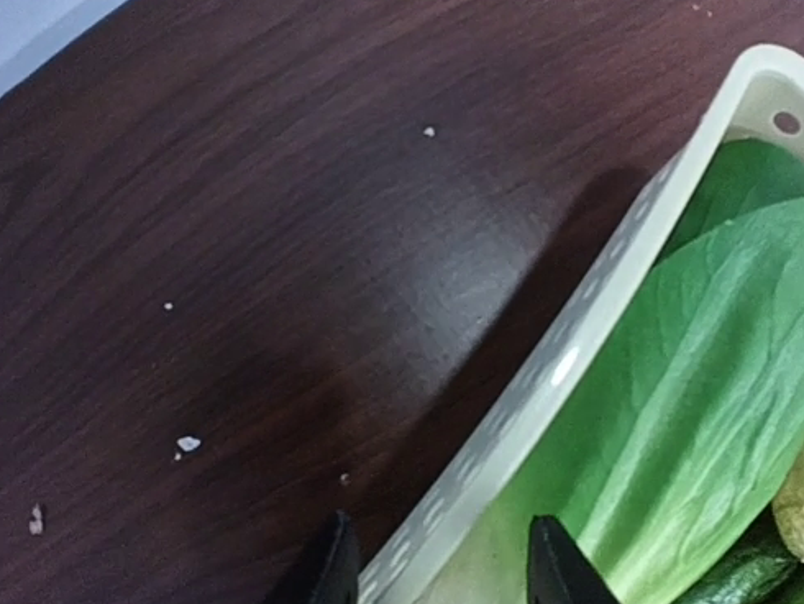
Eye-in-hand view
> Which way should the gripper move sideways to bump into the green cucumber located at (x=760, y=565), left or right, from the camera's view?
Right
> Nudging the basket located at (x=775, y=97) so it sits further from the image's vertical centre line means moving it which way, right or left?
Right
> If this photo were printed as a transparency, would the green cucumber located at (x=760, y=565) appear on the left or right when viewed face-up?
Right
